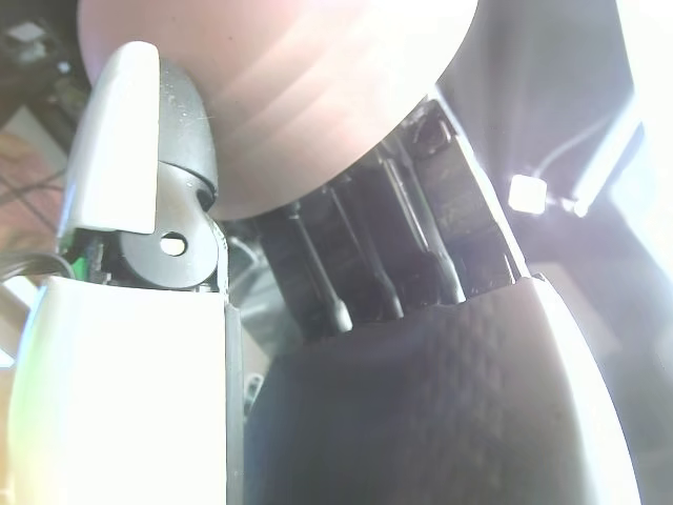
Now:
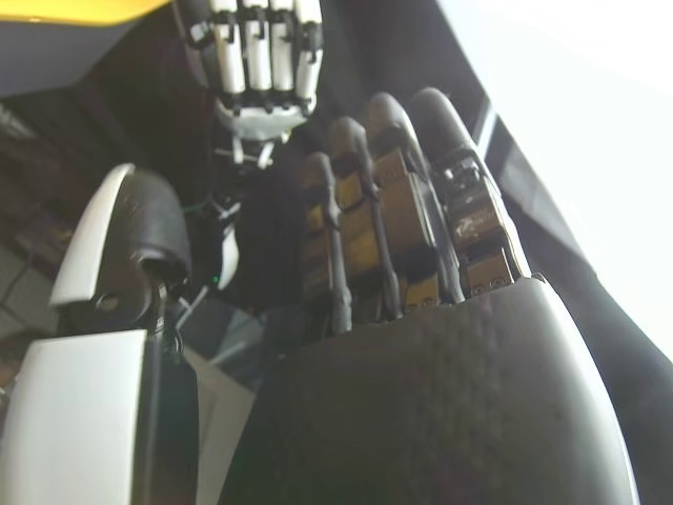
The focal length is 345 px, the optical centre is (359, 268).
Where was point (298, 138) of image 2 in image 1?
hidden
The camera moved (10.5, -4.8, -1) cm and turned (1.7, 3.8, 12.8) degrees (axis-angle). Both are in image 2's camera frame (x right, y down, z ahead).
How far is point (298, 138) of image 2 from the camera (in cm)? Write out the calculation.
Match in image 1: hidden, so can't triangulate
Depth ≈ 86.9 cm
